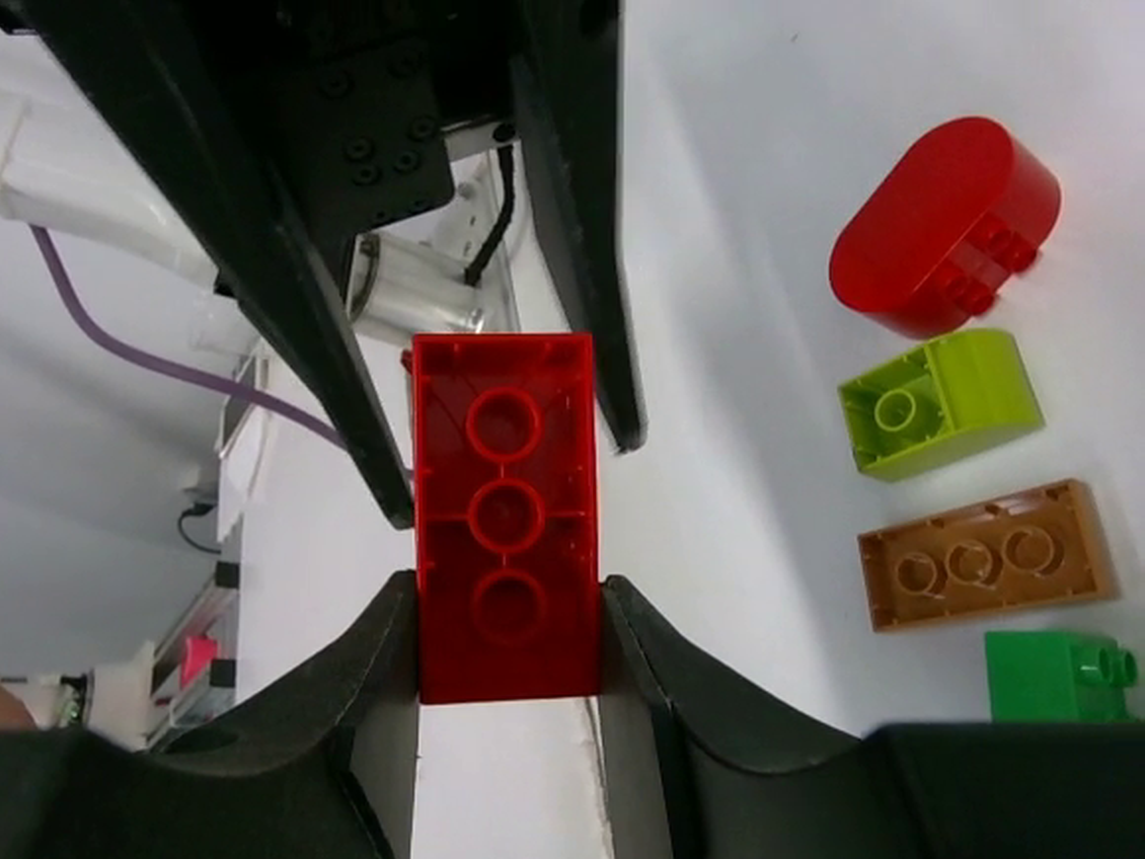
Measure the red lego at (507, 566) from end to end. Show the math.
Actual size ≈ 6.2 cm
Endpoints: (503, 335), (510, 698)
Size in pixels = √((510 − 503)² + (698 − 335)²) = 363 px
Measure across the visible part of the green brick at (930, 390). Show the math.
Actual size ≈ 3.6 cm
Endpoints: (915, 348), (956, 459)
Size in pixels = √((956 − 915)² + (459 − 348)²) = 118 px
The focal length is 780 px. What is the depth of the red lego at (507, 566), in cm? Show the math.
Depth = focal length × actual size / size in pixels = 780 × 6.2 / 363 = 13.3 cm
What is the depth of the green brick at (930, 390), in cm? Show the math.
Depth = focal length × actual size / size in pixels = 780 × 3.6 / 118 = 23.8 cm
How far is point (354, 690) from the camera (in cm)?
9.0
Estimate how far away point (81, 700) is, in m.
0.97
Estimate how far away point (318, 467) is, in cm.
70.6
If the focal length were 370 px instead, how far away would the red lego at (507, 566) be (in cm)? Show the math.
Depth = focal length × actual size / size in pixels = 370 × 6.2 / 363 = 6.3 cm
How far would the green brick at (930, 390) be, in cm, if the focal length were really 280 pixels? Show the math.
Depth = focal length × actual size / size in pixels = 280 × 3.6 / 118 = 8.5 cm
